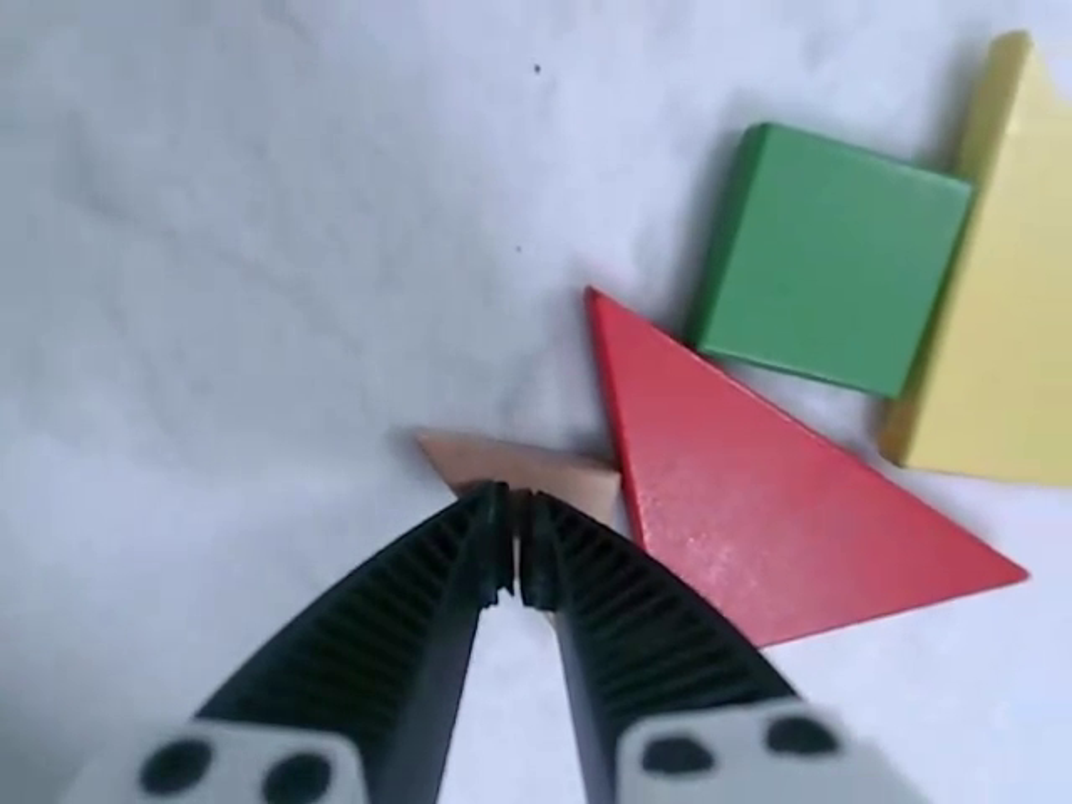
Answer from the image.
In top-left-origin pixel coordinates, would checking whether the y of the green square exceeds the y of the red triangle at (771,521) return true? no
Scanning the image right to left, which of the little tan triangle at (528,474) or the green square would the arm reach last? the little tan triangle
If you scatter-plot the objects' pixel coordinates on matplotlib's default y-up axes without inverting them, which of the green square or the red triangle at (771,521) is plotted lower? the green square
Putting the green square into the spot the little tan triangle at (528,474) currently occupies means moving it which way in the image, left or right? left
